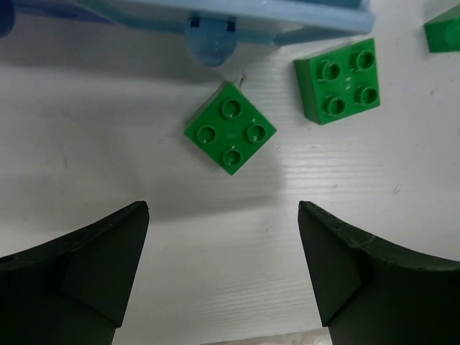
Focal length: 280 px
Which half of the photo, left or right, would you crop off to keep the green brick at x=338, y=80?
1. right
2. left
2
Pulling the green brick at x=338, y=80 toward the side edge of the photo it's closest to: right or left?
1. left
2. right
2
